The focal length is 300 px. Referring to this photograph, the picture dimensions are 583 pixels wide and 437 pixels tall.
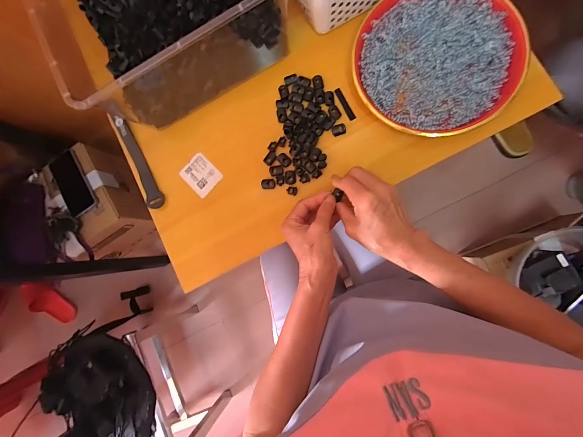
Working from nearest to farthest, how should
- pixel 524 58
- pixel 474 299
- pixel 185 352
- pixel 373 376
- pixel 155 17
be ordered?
1. pixel 373 376
2. pixel 474 299
3. pixel 524 58
4. pixel 155 17
5. pixel 185 352

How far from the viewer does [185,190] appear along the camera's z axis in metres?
0.47

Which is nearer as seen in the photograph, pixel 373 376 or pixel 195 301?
pixel 373 376

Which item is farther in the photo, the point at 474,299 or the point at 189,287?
the point at 189,287

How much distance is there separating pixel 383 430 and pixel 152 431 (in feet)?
2.12

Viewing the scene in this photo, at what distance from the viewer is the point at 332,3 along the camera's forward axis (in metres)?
0.39

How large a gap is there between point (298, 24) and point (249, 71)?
10.3 centimetres

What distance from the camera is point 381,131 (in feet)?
1.39

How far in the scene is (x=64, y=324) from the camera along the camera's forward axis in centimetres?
110.7

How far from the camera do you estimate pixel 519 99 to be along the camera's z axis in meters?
0.39

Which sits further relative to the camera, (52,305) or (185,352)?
(52,305)

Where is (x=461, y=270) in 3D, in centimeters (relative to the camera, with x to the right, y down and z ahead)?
(18.8, 5.7, 32.5)

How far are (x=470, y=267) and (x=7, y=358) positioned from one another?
1594mm

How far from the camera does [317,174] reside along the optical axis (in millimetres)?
434

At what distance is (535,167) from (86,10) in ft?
3.61

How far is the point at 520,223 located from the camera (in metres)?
0.83

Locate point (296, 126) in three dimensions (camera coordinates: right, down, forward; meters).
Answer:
(0.007, -0.137, 0.441)

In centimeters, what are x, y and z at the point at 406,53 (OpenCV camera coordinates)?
(16.1, -23.1, 41.3)

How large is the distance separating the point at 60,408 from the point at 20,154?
2.009ft

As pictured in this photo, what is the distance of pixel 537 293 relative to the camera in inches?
23.71

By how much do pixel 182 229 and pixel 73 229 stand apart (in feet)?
1.48

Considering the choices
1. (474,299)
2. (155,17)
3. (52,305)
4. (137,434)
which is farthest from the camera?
(52,305)

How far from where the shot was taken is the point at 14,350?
45.65 inches
